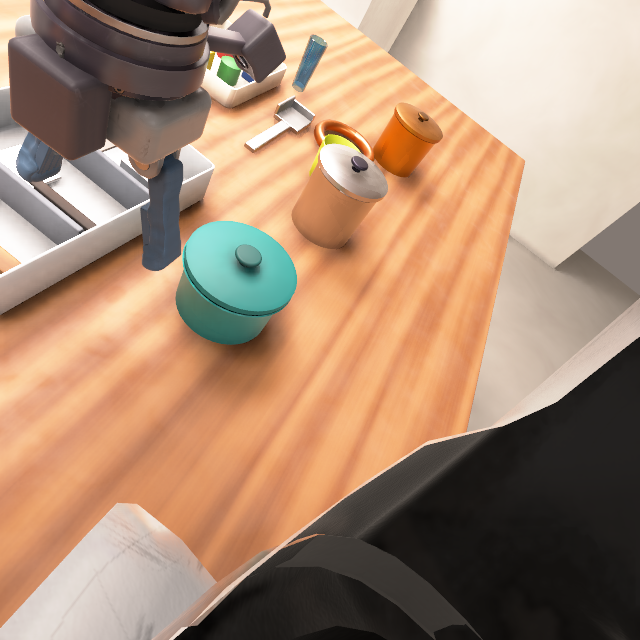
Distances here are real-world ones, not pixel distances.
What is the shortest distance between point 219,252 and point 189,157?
0.179 metres

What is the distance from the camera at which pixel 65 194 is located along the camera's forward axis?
0.459 m

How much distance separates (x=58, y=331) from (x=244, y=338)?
162mm

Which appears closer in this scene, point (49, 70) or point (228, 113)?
point (49, 70)

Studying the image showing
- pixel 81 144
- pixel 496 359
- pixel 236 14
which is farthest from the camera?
pixel 496 359

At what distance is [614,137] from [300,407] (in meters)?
2.615

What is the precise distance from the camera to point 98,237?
41.0 centimetres

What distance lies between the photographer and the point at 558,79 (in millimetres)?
2260

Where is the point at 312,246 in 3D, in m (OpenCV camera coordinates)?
(-0.010, -0.098, 0.599)

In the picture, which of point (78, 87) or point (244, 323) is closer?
point (78, 87)

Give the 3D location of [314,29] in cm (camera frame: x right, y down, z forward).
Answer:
(-1.3, -67.2, 104.3)

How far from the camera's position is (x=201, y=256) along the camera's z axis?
0.407m

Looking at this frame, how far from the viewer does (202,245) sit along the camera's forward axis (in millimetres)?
415

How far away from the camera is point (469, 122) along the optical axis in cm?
117.6

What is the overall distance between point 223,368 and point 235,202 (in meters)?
0.244

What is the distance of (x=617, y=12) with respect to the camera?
2030mm

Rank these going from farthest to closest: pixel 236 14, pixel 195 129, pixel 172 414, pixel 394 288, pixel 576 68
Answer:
1. pixel 576 68
2. pixel 236 14
3. pixel 394 288
4. pixel 172 414
5. pixel 195 129

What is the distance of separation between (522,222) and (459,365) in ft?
8.125

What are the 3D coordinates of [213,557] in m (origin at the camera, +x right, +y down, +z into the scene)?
(-0.080, 0.179, 0.340)

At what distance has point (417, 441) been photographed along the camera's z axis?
49.4 centimetres

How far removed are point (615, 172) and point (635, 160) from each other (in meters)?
0.098

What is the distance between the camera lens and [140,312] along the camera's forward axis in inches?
16.83
